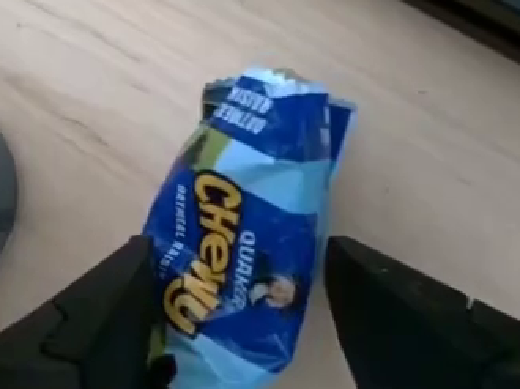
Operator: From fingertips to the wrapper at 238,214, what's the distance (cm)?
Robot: 2
